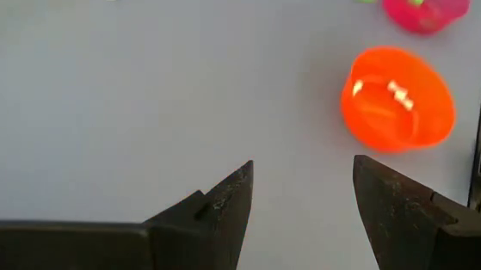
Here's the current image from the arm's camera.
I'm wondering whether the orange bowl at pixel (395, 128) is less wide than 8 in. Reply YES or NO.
YES
